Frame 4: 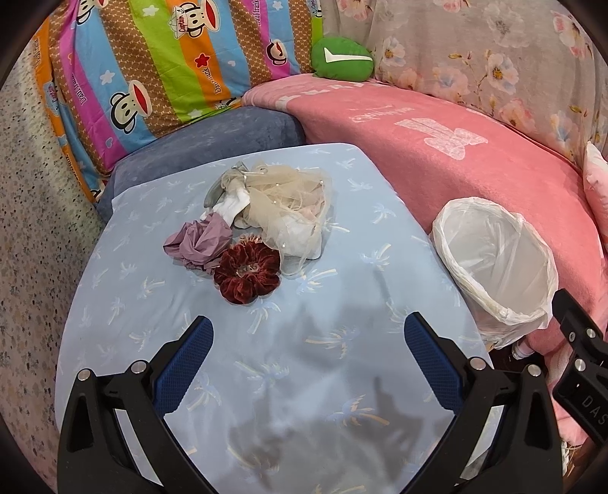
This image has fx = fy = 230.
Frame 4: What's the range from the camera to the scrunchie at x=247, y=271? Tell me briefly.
About 29 cm.

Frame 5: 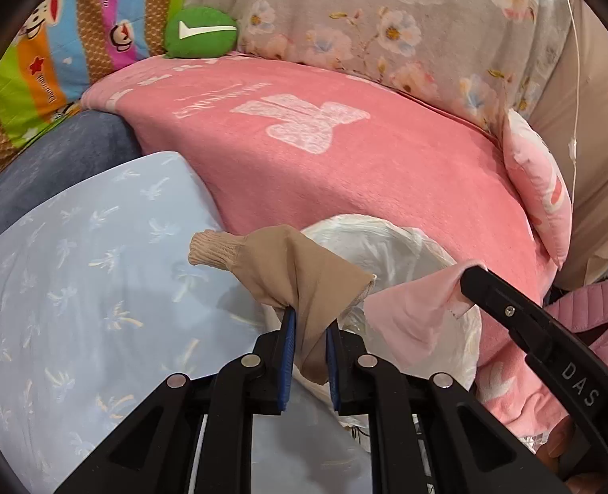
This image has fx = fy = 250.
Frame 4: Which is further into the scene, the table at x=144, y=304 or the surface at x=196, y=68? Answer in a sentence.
That's the surface at x=196, y=68.

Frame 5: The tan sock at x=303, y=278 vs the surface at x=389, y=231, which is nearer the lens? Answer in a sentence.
It's the tan sock at x=303, y=278.

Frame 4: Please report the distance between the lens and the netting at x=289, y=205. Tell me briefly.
Maybe 30 cm.

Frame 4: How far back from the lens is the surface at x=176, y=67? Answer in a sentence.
The surface at x=176, y=67 sits about 61 cm away.

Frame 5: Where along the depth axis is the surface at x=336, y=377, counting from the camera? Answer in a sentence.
Its depth is about 7 cm.

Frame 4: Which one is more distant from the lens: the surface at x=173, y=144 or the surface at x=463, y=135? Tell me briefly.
The surface at x=173, y=144.

